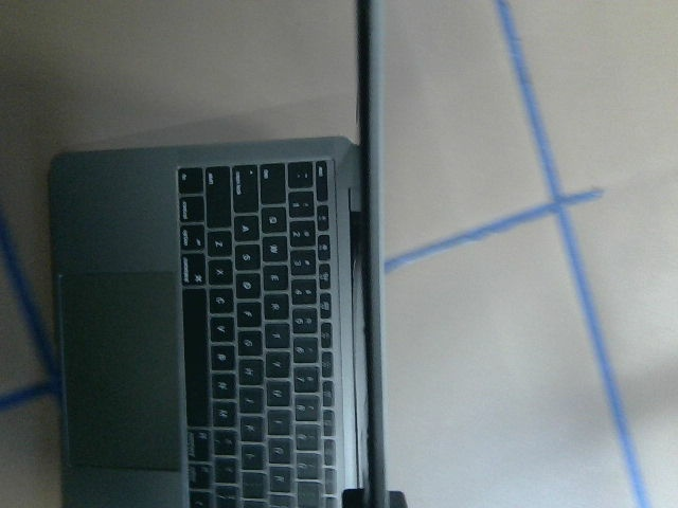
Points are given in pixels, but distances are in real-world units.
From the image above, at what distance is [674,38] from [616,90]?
0.225 ft

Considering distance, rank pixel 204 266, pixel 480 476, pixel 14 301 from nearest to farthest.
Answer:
pixel 204 266
pixel 14 301
pixel 480 476

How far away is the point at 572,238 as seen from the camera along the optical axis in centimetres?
39.6

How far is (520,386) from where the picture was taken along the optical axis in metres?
0.396

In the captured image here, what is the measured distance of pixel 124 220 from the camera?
30.5cm

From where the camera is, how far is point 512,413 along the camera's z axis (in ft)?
1.298

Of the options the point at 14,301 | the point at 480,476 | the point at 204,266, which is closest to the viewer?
the point at 204,266

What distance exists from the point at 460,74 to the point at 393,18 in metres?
0.066

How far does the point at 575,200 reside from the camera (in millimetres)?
396

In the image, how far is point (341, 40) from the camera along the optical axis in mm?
367

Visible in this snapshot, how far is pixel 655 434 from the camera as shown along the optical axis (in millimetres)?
413

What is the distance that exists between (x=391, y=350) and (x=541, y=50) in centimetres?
26.4

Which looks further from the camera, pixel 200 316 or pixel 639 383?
pixel 639 383

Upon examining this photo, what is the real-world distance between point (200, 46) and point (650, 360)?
17.13 inches

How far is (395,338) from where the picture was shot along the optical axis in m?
0.381

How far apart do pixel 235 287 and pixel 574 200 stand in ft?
0.914

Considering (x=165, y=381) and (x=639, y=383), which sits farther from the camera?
(x=639, y=383)

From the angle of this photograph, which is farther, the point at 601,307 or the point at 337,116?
the point at 601,307

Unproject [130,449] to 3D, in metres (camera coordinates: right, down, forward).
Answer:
(-0.130, 0.120, 0.307)

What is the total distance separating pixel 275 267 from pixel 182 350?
0.079m

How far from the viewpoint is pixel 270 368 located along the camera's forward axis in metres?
0.286

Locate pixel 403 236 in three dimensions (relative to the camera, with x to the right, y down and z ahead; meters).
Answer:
(0.049, -0.016, 0.378)

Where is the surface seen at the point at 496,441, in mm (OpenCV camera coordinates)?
(126, 149, 395)
